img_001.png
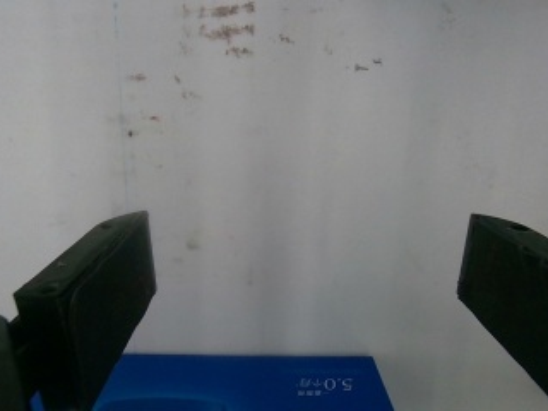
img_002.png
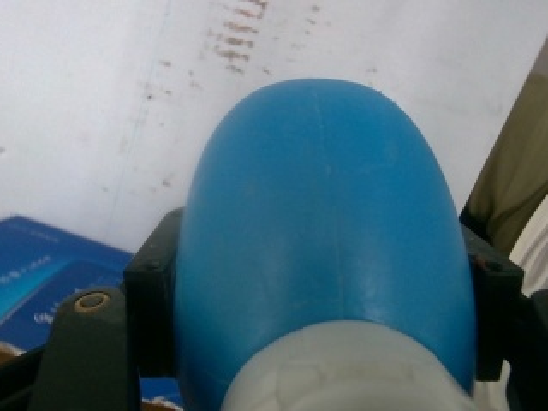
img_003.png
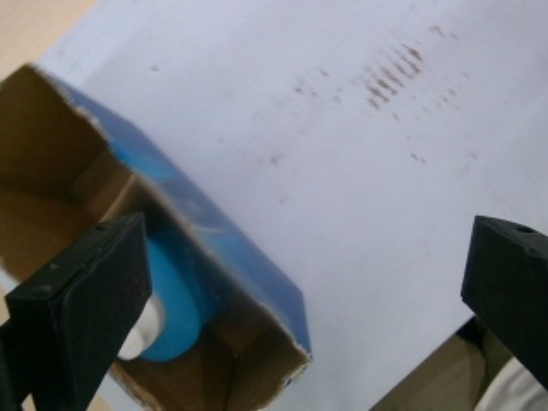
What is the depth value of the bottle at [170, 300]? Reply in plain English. The z-distance from the camera to the bottle at [170, 300] is 22.6cm.
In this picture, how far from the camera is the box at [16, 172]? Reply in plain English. The camera sees the box at [16, 172] at a depth of 29.3cm.
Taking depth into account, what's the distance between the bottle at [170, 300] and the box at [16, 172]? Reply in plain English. Going straight from the bottle at [170, 300] to the box at [16, 172] covers 17.9cm.
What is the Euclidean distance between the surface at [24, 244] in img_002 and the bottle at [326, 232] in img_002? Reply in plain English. The surface at [24, 244] in img_002 and the bottle at [326, 232] in img_002 are 31.9cm apart.
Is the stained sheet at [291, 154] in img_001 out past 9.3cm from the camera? Yes.
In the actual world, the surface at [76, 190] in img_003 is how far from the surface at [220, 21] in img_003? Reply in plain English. The segment joining the surface at [76, 190] in img_003 and the surface at [220, 21] in img_003 has a length of 22.8cm.
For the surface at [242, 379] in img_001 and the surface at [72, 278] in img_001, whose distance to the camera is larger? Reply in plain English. Depth comparison of the surface at [242, 379] in img_001 and the surface at [72, 278] in img_001: the farther is the surface at [242, 379] in img_001.
